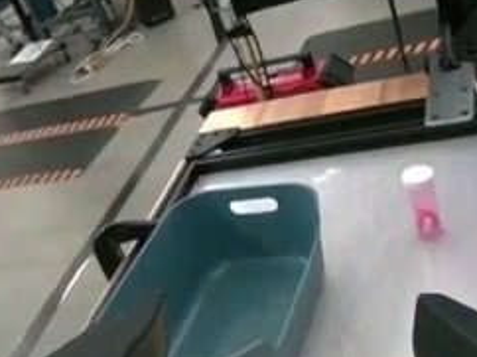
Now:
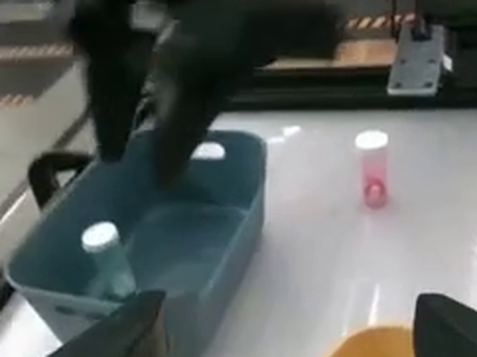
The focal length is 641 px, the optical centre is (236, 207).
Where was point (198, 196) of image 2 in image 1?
[258, 249]
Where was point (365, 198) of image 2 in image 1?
[420, 231]
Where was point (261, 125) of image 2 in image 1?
[307, 173]
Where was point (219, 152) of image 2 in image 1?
[272, 205]
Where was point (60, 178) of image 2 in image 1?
[124, 248]
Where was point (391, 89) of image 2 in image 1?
[428, 121]
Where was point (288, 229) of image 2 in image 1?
[349, 272]
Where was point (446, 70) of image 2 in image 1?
out of view
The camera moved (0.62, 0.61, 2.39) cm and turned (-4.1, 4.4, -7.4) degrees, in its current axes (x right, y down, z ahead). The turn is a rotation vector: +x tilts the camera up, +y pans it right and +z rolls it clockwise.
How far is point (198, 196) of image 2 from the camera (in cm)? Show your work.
In image 1: (258, 249)
Lens distortion: small
Corrected for the turn = (258, 249) rotated by (4.1, -4.4, 7.4) degrees = (206, 202)
Disparity in x = 206 - 198 = 8 px, too small to triangulate
Estimated depth: about 58.2 cm
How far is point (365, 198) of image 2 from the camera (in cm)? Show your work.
In image 1: (420, 231)
Lens distortion: small
Corrected for the turn = (420, 231) rotated by (4.1, -4.4, 7.4) degrees = (366, 205)
Disparity in y = 205 - 198 = 7 px, too small to triangulate
Estimated depth: about 55.4 cm
